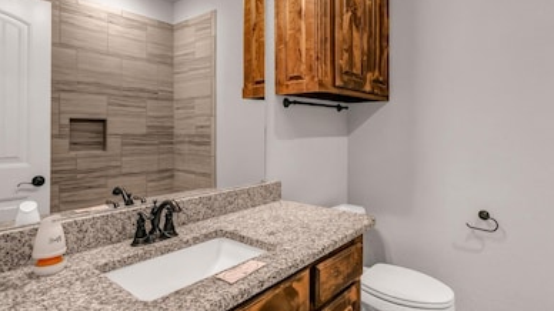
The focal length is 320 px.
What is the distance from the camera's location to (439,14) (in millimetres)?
1896

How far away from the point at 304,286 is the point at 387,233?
136 centimetres

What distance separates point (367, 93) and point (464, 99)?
58 centimetres

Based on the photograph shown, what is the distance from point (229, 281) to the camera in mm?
845

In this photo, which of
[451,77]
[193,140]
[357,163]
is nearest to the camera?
[193,140]

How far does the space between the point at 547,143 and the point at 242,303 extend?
5.68ft

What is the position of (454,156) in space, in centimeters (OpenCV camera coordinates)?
(107, 0, 191)

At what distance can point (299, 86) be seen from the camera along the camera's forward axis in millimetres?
1548

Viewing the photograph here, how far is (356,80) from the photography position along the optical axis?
1724 millimetres

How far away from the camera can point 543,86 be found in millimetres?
1608

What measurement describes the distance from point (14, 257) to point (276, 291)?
2.38 ft

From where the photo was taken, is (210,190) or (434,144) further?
(434,144)

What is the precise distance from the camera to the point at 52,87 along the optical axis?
38.7 inches

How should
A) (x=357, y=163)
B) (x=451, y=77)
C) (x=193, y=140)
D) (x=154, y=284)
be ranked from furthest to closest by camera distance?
(x=357, y=163)
(x=451, y=77)
(x=193, y=140)
(x=154, y=284)

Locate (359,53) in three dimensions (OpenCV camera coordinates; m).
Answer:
(0.46, -0.57, 1.73)

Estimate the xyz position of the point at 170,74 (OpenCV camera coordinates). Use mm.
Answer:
(-417, -324, 1258)

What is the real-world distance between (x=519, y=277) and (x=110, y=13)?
2.31 meters

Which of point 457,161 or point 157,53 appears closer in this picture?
point 157,53

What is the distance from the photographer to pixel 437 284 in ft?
5.51

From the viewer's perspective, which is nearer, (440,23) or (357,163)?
(440,23)

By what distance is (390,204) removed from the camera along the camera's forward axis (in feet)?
7.19

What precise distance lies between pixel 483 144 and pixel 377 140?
0.63m

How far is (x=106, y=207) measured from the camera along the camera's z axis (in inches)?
44.6
